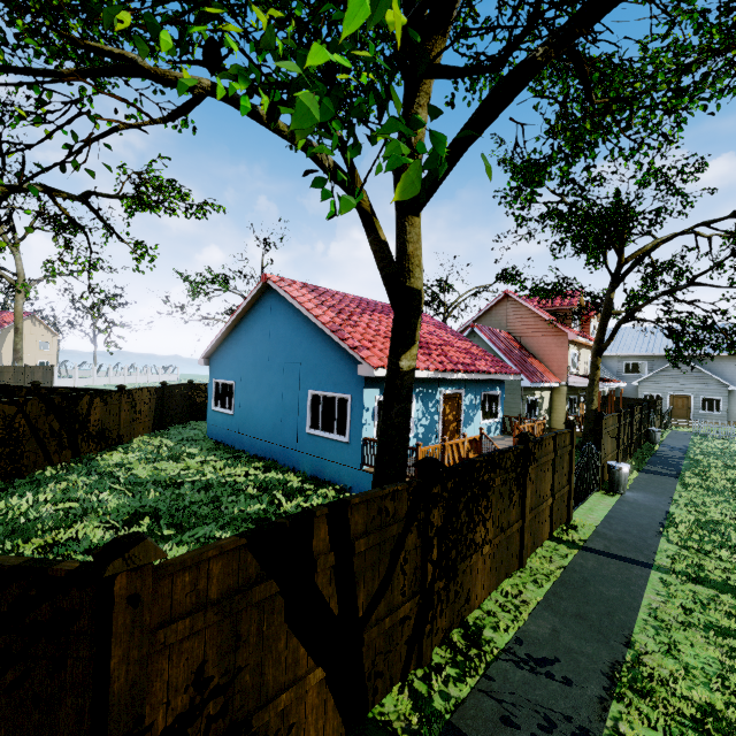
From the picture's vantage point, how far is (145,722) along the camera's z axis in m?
2.35

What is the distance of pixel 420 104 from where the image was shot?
5.48m

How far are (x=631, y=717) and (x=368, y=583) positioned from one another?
11.2 ft

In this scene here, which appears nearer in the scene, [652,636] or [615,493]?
[652,636]

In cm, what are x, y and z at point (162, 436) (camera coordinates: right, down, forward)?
(-975, 325, 1748)

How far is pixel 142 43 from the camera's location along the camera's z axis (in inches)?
86.4

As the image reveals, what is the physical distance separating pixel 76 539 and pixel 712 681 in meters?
10.6

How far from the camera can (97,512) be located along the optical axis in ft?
29.8

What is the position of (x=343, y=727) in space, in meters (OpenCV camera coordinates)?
(-0.25, 3.60, 3.69)

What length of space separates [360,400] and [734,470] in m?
18.1

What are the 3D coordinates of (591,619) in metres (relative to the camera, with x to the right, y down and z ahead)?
(3.53, 3.96, 5.80)

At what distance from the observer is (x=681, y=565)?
762 cm

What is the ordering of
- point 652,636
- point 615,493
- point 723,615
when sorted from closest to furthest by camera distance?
point 652,636, point 723,615, point 615,493

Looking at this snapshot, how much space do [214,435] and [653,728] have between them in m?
16.3

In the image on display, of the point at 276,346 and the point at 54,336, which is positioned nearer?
the point at 276,346

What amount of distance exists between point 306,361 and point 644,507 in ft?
37.1

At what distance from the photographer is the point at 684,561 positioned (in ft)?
25.3

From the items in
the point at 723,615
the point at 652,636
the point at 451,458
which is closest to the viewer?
the point at 652,636

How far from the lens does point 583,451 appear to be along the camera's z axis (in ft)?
34.6

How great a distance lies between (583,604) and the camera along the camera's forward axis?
243 inches

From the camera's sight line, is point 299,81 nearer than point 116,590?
Yes

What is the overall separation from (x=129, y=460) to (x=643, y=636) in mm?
14379

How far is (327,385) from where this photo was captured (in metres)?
11.6
